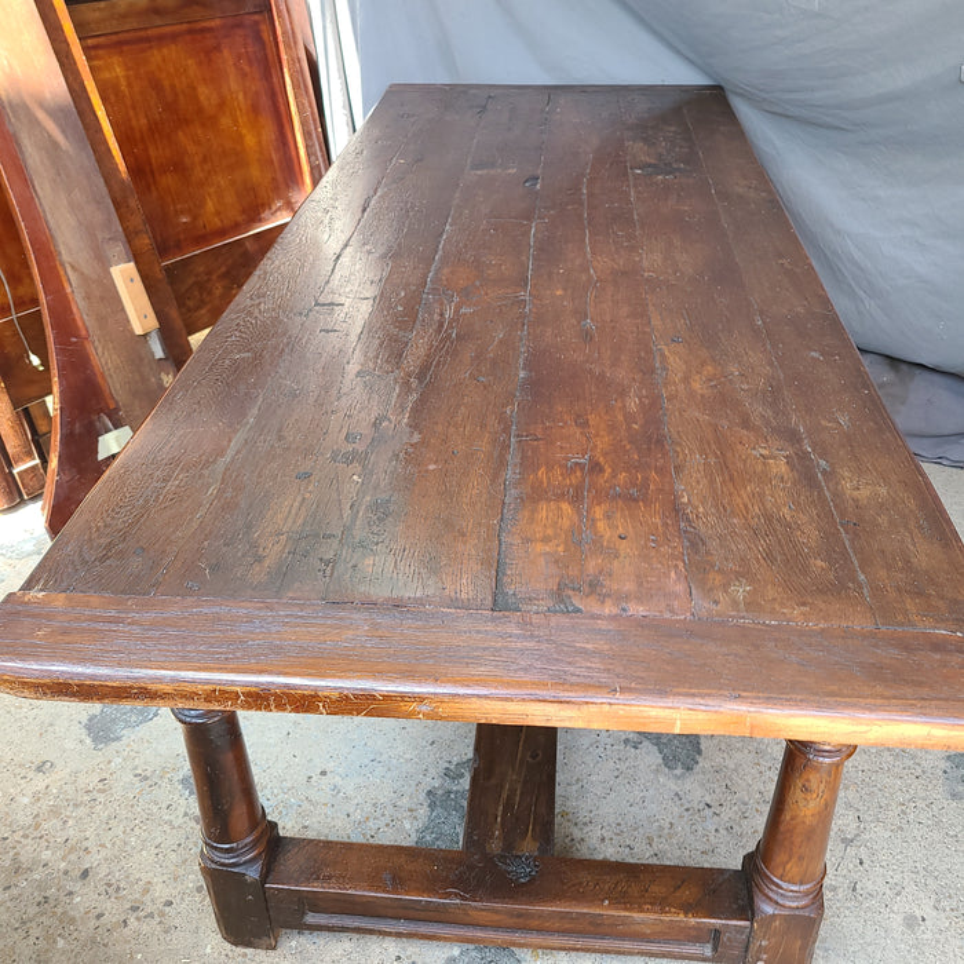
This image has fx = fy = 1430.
Does the wooden plank at (727, 401) measure wider than 0.073m across? Answer yes or no.
=> yes
distance camera the wooden plank at (727, 401)
=> 2.04m
